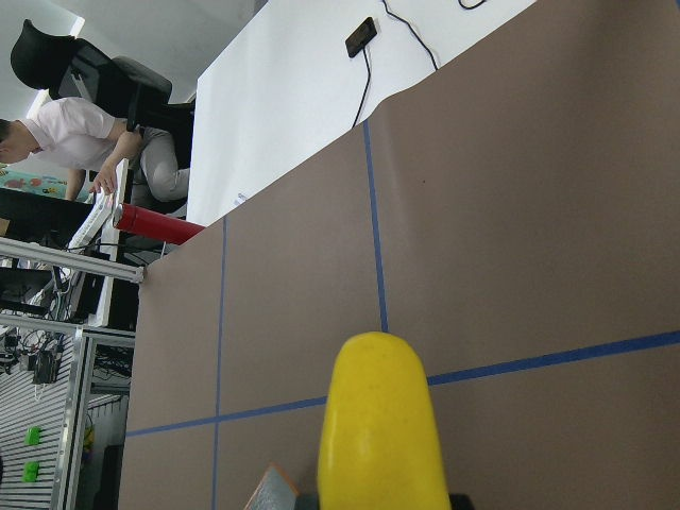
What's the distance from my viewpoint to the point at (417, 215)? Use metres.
About 0.630m.

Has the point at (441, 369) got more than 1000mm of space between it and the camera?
No.

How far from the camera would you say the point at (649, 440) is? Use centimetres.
About 39.2cm.

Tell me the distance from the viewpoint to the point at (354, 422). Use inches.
About 5.7in.

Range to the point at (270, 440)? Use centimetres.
About 74.2cm.

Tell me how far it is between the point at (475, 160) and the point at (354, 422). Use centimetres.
About 49.0cm.

